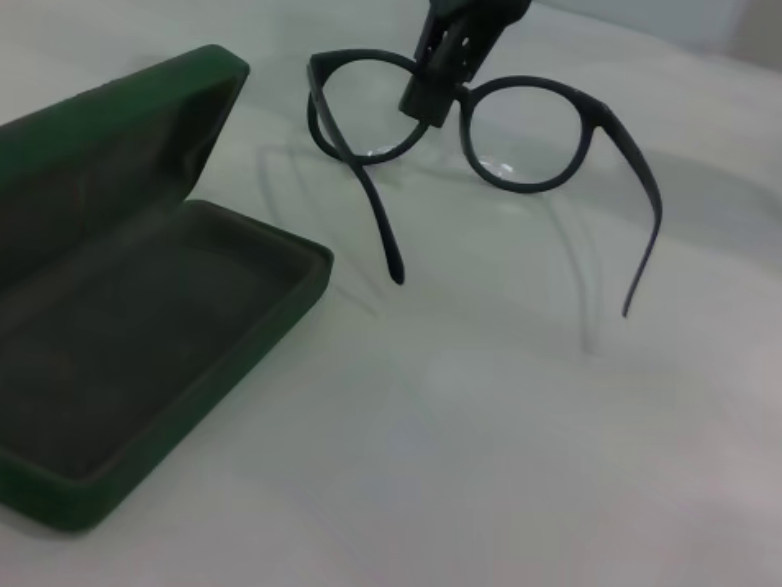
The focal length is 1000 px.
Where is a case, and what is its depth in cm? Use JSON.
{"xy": [89, 302], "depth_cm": 31.8}
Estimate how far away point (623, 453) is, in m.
0.318
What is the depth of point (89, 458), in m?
0.259
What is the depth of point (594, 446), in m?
0.317
